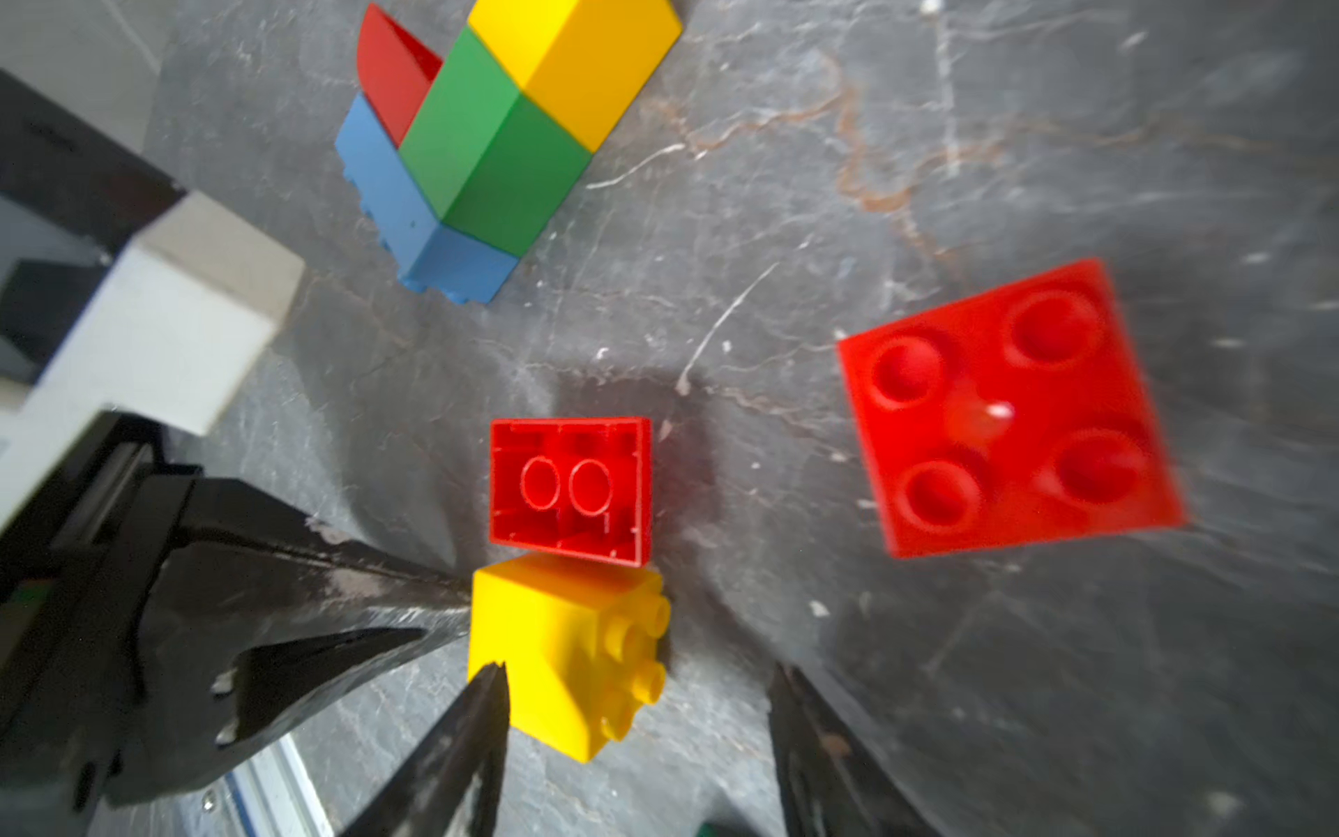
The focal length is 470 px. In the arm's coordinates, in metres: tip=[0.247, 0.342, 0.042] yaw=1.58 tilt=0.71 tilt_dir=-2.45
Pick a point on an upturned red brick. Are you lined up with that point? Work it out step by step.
Upturned red brick: at (572, 489)
Spot straight below the gripper: (703, 637)
Offset right in the image: about -0.026 m
Offset up in the image: about 0.036 m
Image right, in the arm's axes = (cos(yaw), sin(yaw)) = (cos(1.58), sin(1.58)) = (-0.009, 1.000)
Image up, in the arm's axes = (-sin(yaw), cos(yaw)) = (-1.000, -0.009)
Move = offset right * image right + offset up * image up = -0.026 * (-0.009, 1.000) + 0.036 * (-1.000, -0.009) = (-0.036, -0.026) m
New position = tip + move = (0.247, 0.342) + (-0.036, -0.026) = (0.211, 0.316) m
Length of the move = sqrt((-0.036)^2 + (-0.026)^2) = 0.044 m
Lined up (within 0.02 m)? 0.044 >= 0.02, so no
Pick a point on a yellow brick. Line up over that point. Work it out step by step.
Yellow brick: at (558, 646)
Spot straight below the gripper: (703, 637)
Offset right in the image: about -0.021 m
Offset up in the image: about 0.004 m
Image right, in the arm's axes = (cos(yaw), sin(yaw)) = (cos(1.58), sin(1.58)) = (-0.009, 1.000)
Image up, in the arm's axes = (-sin(yaw), cos(yaw)) = (-1.000, -0.009)
Move = offset right * image right + offset up * image up = -0.021 * (-0.009, 1.000) + 0.004 * (-1.000, -0.009) = (-0.004, -0.021) m
New position = tip + move = (0.247, 0.342) + (-0.004, -0.021) = (0.243, 0.321) m
Length of the move = sqrt((-0.004)^2 + (-0.021)^2) = 0.021 m
Lined up to begin with (within 0.02 m)? 0.021 >= 0.02, so no
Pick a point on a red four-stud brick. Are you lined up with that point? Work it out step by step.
Red four-stud brick: at (1006, 413)
Spot straight below the gripper: (703, 637)
Offset right in the image: about 0.058 m
Offset up in the image: about 0.049 m
Image right, in the arm's axes = (cos(yaw), sin(yaw)) = (cos(1.58), sin(1.58)) = (-0.009, 1.000)
Image up, in the arm's axes = (-sin(yaw), cos(yaw)) = (-1.000, -0.009)
Move = offset right * image right + offset up * image up = 0.058 * (-0.009, 1.000) + 0.049 * (-1.000, -0.009) = (-0.050, 0.058) m
New position = tip + move = (0.247, 0.342) + (-0.050, 0.058) = (0.197, 0.400) m
Length of the move = sqrt((-0.050)^2 + 0.058^2) = 0.077 m
Lined up (within 0.02 m)? 0.077 >= 0.02, so no
